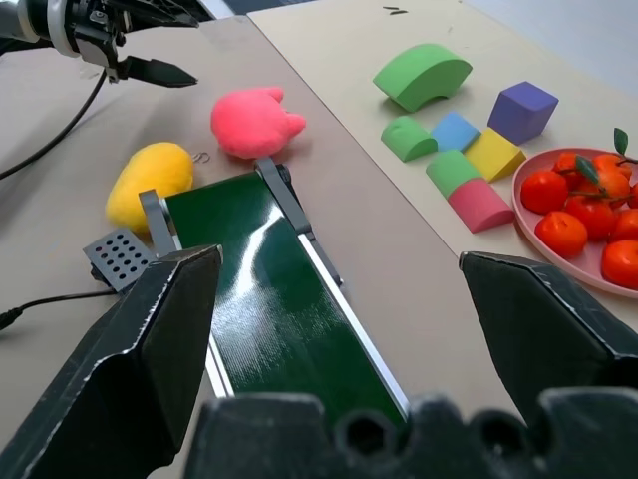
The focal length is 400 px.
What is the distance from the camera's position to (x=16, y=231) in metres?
0.36

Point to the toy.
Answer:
(150, 184)

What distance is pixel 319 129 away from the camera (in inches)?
18.84

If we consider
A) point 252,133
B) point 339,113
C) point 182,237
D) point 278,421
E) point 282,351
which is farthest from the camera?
point 339,113

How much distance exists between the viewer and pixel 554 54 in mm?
611

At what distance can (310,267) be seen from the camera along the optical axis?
0.27 meters

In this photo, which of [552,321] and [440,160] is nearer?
[552,321]

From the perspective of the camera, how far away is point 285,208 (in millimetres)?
302

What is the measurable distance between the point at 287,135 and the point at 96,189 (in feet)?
0.67

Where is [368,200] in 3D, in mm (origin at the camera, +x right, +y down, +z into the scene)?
(57, -36, 403)

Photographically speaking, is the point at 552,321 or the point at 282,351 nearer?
the point at 552,321

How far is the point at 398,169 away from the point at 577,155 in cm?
17.4

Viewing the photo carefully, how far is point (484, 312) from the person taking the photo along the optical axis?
0.09m

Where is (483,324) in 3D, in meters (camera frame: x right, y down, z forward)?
(0.041, 0.021, 0.094)

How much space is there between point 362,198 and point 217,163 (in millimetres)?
160

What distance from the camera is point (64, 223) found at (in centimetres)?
37.1

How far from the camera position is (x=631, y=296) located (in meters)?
0.32

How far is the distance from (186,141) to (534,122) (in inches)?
15.66
